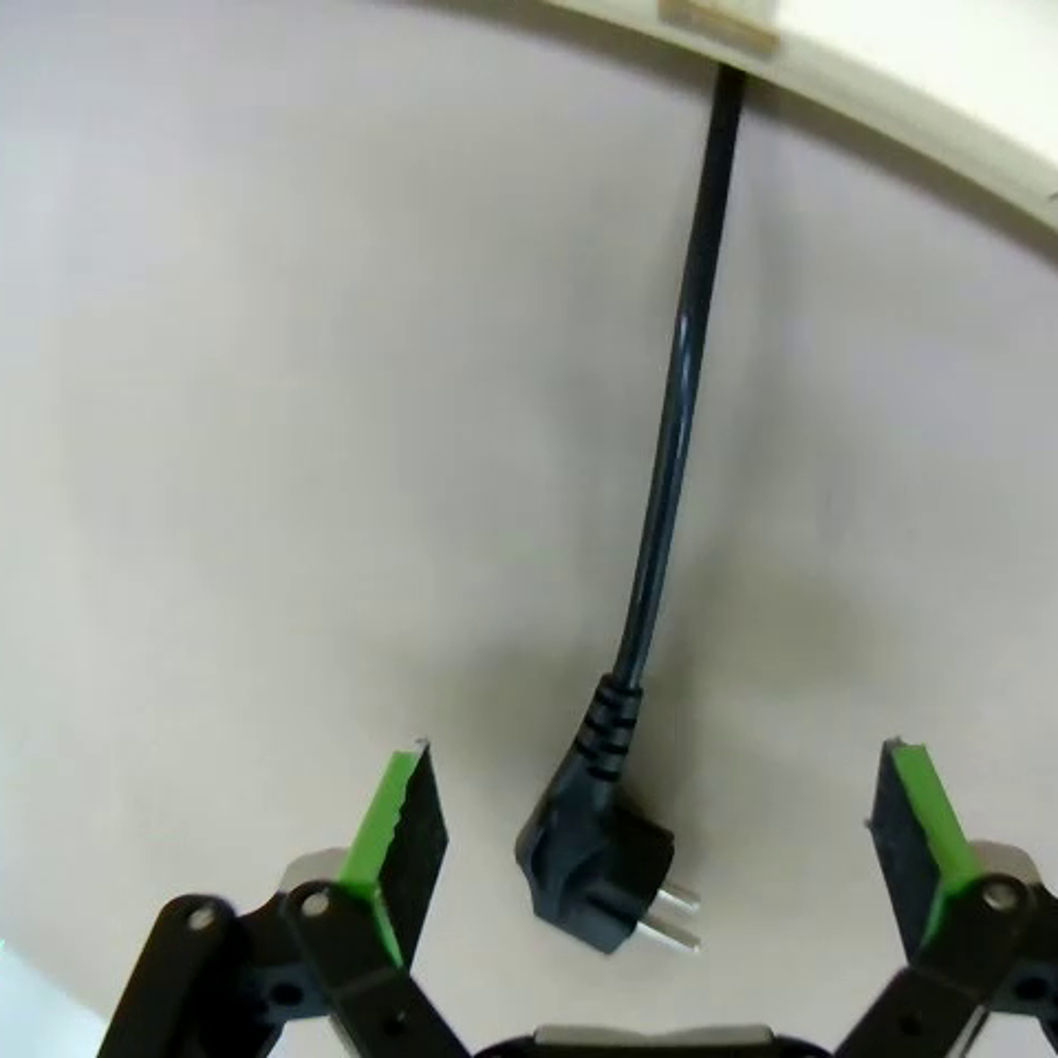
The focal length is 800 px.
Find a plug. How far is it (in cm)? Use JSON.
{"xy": [591, 858], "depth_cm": 17.9}
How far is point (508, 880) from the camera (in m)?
0.214
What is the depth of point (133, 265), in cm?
18.2
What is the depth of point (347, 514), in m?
0.193
